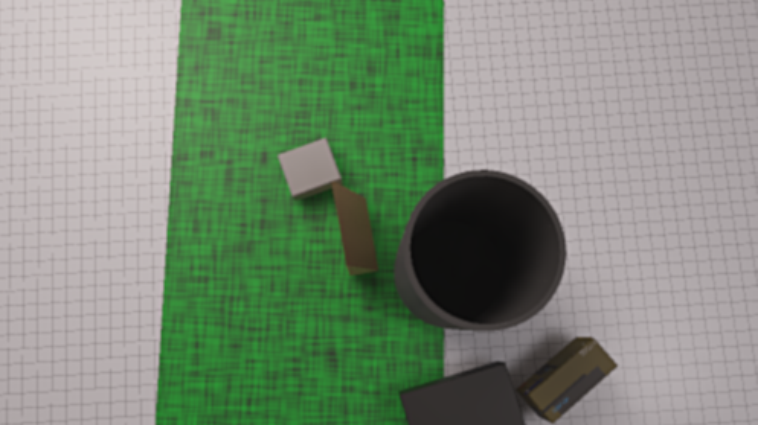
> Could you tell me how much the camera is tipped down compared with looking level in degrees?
around 80°
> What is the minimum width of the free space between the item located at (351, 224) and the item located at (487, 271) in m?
around 0.013 m
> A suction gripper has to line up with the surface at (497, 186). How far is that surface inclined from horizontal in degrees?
around 90°
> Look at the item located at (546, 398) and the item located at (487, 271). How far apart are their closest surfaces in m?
around 0.061 m
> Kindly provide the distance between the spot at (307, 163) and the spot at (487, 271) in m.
around 0.177 m
